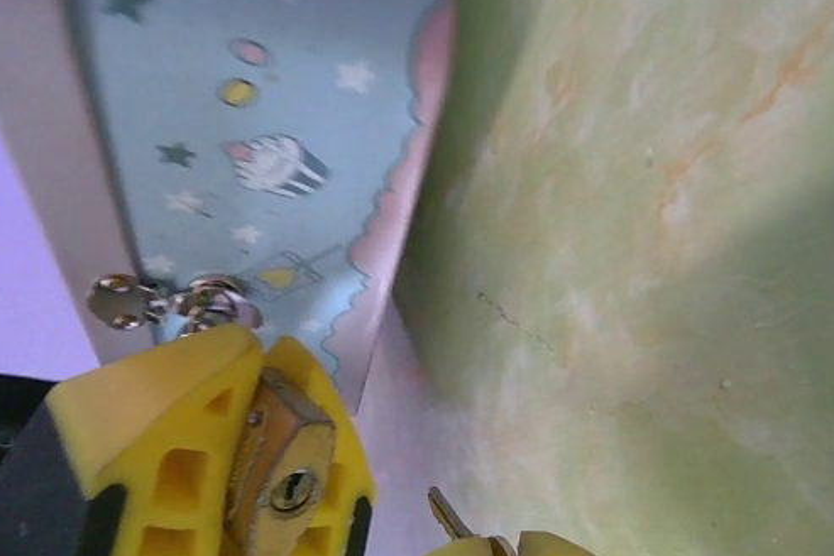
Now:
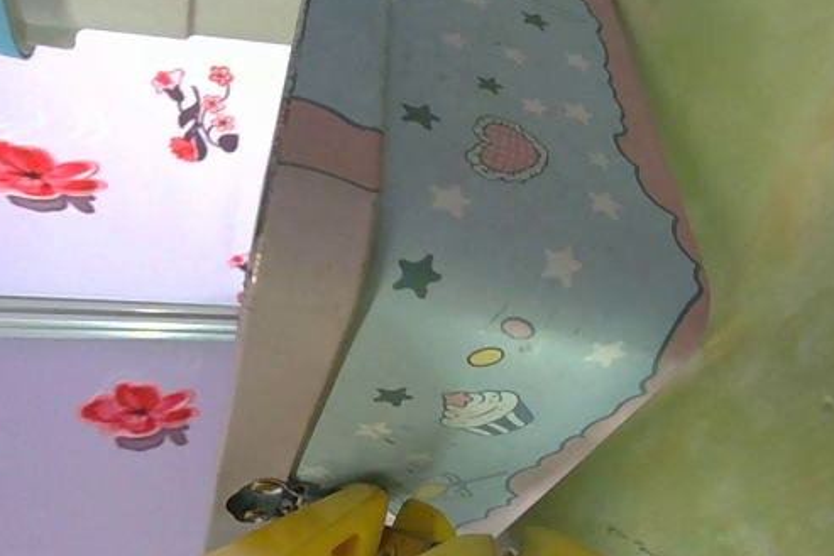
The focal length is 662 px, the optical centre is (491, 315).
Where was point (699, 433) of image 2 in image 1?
[546, 193]
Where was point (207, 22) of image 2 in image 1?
out of view
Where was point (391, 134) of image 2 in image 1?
out of view
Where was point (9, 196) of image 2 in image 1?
out of view
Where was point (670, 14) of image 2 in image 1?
out of view
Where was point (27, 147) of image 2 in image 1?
out of view
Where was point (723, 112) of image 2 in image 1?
out of view
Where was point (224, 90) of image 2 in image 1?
out of view
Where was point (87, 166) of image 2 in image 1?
out of view
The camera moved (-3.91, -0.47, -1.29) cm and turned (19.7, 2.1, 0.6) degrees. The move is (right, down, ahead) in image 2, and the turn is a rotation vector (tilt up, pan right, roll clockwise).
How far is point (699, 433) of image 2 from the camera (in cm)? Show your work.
Match in image 1: (546, 193)
Lens distortion: small
Without the rotation = (546, 193) rotated by (-19.7, -2.1, -0.6) degrees = (521, 423)
Shift in x = 521 - 699 = -178 px
Pixels from centre = 521 - 491 = 30 px
Depth = (focal length * move right - pixels from centre * move ahead) / shift = (662 * (-3.91) - 30 * (-1.29)) / (-178) = (-2588.42 - (-38.7)) / (-178) = -2549.72 / (-178) = 14.3 cm
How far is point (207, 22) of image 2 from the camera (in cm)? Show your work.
Match in image 1: out of view, so can't triangulate
Estimated depth ≈ 28.3 cm
